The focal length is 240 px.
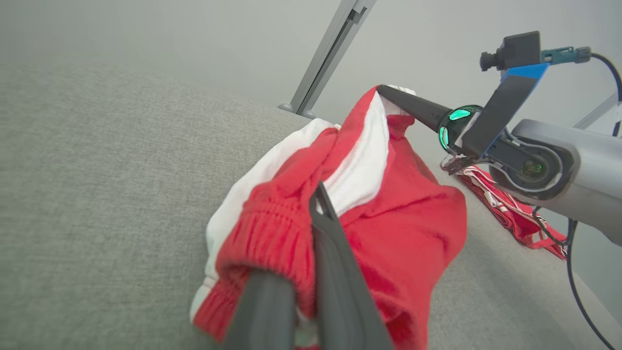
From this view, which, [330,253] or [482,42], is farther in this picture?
[482,42]

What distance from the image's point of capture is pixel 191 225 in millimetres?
131

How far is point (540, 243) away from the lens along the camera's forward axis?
0.35 m

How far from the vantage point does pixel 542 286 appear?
10.99 inches

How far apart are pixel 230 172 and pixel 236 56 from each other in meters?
0.43

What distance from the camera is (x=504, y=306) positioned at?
0.689 ft

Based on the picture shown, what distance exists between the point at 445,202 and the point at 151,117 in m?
0.25

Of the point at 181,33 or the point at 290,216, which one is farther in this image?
the point at 181,33

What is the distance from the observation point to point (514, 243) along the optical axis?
1.068 ft

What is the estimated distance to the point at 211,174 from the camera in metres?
0.16

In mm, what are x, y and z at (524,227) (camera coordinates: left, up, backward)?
(-319, -88, -342)

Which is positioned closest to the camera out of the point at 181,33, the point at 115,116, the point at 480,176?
the point at 115,116

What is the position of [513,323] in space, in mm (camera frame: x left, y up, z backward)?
(-181, -138, -200)

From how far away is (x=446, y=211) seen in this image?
199mm

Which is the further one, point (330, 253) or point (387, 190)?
point (387, 190)

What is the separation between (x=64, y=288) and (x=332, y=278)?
10.8 cm

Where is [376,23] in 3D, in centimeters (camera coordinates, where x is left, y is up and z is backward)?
(-14.8, 32.2, -52.1)

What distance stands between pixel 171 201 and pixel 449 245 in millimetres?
198

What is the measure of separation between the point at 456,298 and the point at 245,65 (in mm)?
548

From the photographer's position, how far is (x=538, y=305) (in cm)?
24.3

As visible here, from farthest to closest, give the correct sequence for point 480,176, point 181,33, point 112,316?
point 181,33, point 480,176, point 112,316

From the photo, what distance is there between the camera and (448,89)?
685 mm

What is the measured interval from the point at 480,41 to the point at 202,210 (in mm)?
762
